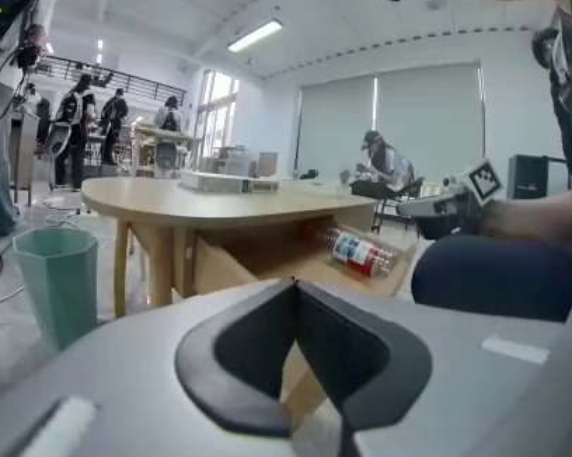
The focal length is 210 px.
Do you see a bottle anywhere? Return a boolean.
true

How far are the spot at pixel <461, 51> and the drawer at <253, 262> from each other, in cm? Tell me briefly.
Somewhere around 400.3 centimeters.

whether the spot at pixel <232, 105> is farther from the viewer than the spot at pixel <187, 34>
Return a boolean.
true

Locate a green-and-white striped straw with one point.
I can't answer that: there isn't a green-and-white striped straw in the photo.

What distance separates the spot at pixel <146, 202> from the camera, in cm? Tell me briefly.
Roughly 27.7 centimeters.

